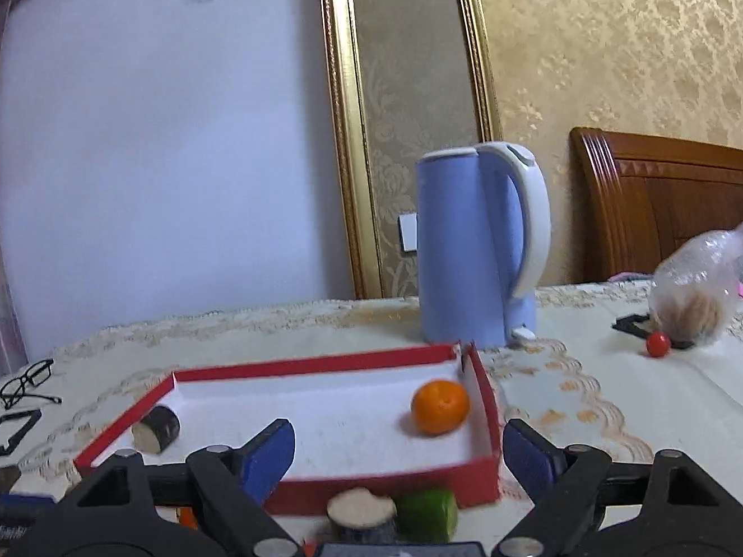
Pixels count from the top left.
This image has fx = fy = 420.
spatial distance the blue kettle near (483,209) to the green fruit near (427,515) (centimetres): 34
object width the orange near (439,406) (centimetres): 5
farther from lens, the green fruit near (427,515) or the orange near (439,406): orange
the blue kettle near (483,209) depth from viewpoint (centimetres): 45
